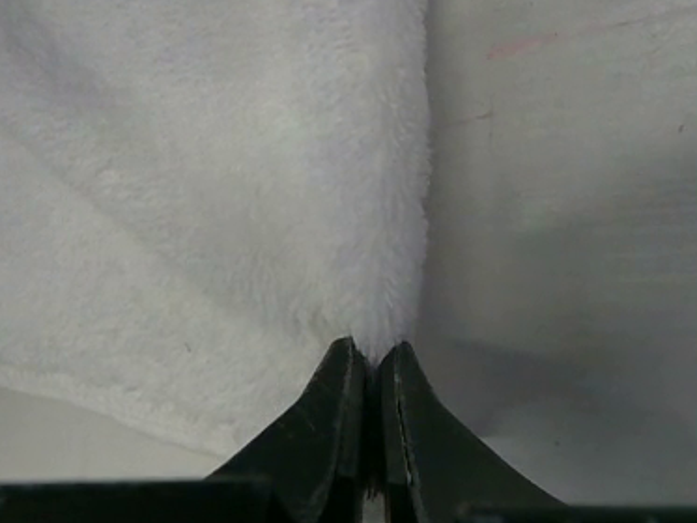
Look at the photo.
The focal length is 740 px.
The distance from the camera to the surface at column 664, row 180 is 0.130 metres.
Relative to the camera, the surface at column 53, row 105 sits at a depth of 0.198 metres.
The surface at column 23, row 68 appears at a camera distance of 0.200 metres.
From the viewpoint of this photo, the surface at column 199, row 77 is 0.178 metres away.
